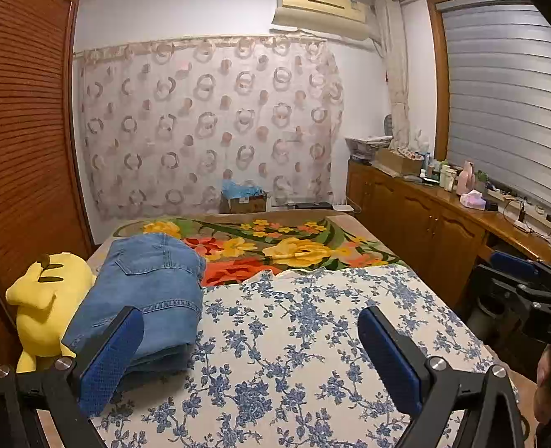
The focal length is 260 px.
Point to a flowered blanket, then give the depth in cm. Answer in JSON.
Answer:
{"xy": [289, 246], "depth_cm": 122.9}

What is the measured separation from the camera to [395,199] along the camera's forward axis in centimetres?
181.5

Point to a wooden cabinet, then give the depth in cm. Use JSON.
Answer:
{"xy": [443, 225], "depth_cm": 136.0}

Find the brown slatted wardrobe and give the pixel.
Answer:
(8, 146)

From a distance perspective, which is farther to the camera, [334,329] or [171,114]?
[171,114]

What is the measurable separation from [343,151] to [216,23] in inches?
65.69

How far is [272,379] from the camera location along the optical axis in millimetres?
306

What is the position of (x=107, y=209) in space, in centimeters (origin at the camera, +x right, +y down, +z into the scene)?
(-147.8, -14.7, 191.4)

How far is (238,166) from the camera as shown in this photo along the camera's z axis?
2.127 metres

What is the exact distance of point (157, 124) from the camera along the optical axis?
180.9 centimetres

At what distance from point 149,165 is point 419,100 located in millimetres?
2407

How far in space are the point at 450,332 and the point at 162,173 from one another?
212.3 cm

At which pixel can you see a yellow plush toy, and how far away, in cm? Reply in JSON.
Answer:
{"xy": [45, 296], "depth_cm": 41.6}

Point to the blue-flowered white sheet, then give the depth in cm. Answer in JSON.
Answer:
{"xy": [298, 358], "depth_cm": 34.1}

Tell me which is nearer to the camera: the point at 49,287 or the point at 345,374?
the point at 345,374

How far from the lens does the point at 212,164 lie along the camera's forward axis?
81.11 inches

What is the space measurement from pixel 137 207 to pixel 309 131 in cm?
165.2

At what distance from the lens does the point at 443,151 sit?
1738 millimetres

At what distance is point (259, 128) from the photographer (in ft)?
6.773

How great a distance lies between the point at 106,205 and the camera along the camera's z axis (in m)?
1.899

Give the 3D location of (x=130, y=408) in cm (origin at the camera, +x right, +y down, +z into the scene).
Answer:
(-18.3, 23.8, 22.7)

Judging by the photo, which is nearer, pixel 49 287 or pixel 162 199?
pixel 49 287
